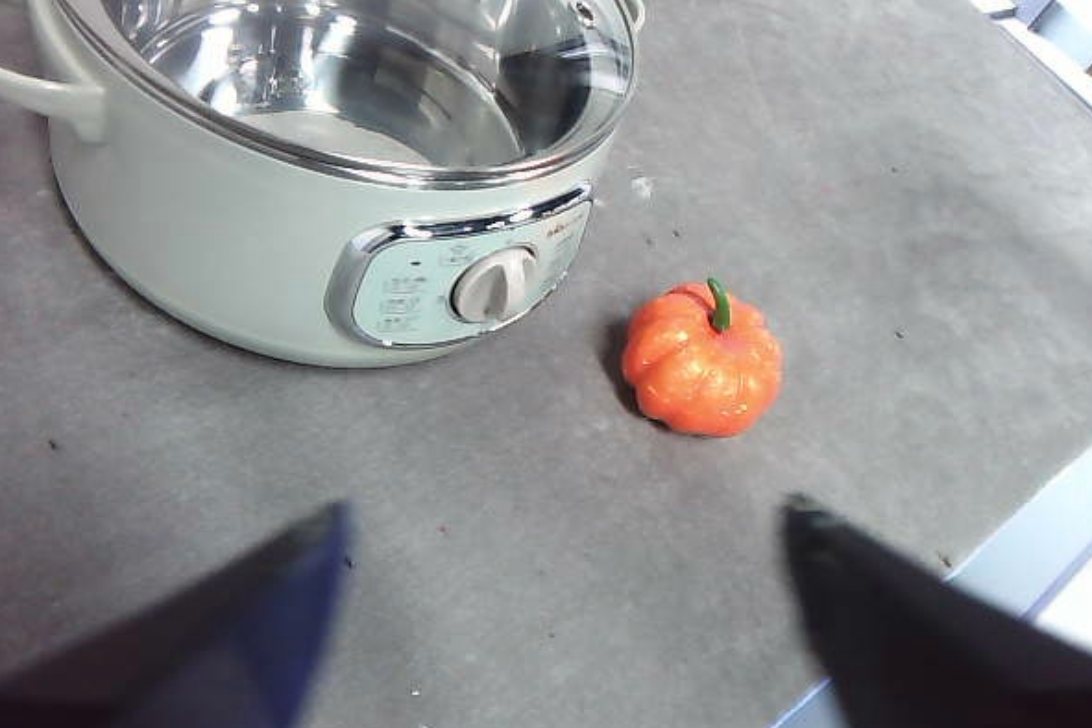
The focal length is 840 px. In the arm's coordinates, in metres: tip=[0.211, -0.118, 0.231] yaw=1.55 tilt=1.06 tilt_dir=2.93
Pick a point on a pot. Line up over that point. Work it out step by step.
Pot: pixel (346, 109)
Where the gripper would land: below the image
Offset right in the image ≈ -0.067 m
Offset up in the image ≈ 0.355 m
Image right, in the arm's axes = (cos(yaw), sin(yaw)) = (cos(1.55), sin(1.55)) = (0.021, 1.000)
Image up, in the arm's axes = (-sin(yaw), cos(yaw)) = (-1.000, 0.021)
Move = offset right × image right + offset up × image up = -0.067 × (0.021, 1.000) + 0.355 × (-1.000, 0.021) = (-0.356, -0.060) m
Goal = tip + move = (0.211, -0.118) + (-0.356, -0.060) = (-0.145, -0.178) m
Distance to move = √((-0.356)² + (-0.060)²) = 0.361 m
Lined up to begin with (within 0.02 m)? 0.361 ≥ 0.02, so no
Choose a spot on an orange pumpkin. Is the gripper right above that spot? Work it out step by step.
Orange pumpkin: pixel (704, 359)
Where the gripper would land: below the image
Offset right in the image ≈ 0.132 m
Offset up in the image ≈ 0.201 m
Image right, in the arm's axes = (cos(yaw), sin(yaw)) = (cos(1.55), sin(1.55)) = (0.021, 1.000)
Image up, in the arm's axes = (-sin(yaw), cos(yaw)) = (-1.000, 0.021)
Move = offset right × image right + offset up × image up = 0.132 × (0.021, 1.000) + 0.201 × (-1.000, 0.021) = (-0.198, 0.136) m
Goal = tip + move = (0.211, -0.118) + (-0.198, 0.136) = (0.013, 0.018) m
Distance to move = √((-0.198)² + 0.136²) = 0.240 m
Lined up (within 0.02 m)? 0.240 ≥ 0.02, so no
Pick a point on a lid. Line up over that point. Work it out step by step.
Lid: pixel (477, 67)
Where the gripper would land: below the image
Offset right in the image ≈ -0.002 m
Offset up in the image ≈ 0.349 m
Image right, in the arm's axes = (cos(yaw), sin(yaw)) = (cos(1.55), sin(1.55)) = (0.021, 1.000)
Image up, in the arm's axes = (-sin(yaw), cos(yaw)) = (-1.000, 0.021)
Move = offset right × image right + offset up × image up = -0.002 × (0.021, 1.000) + 0.349 × (-1.000, 0.021) = (-0.349, 0.005) m
Goal = tip + move = (0.211, -0.118) + (-0.349, 0.005) = (-0.138, -0.113) m
Distance to move = √((-0.349)² + 0.005²) = 0.349 m
Lined up to begin with (within 0.02 m)? 0.349 ≥ 0.02, so no
